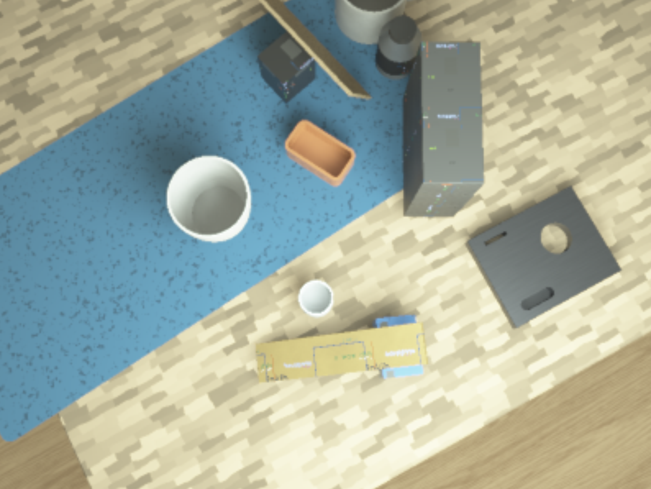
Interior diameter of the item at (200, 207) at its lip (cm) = 8
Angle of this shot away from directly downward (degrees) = 7
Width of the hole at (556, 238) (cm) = 4
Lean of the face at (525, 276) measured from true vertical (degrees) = 90
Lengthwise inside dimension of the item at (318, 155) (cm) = 7
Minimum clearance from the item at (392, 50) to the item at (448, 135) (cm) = 3
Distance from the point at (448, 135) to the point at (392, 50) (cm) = 18
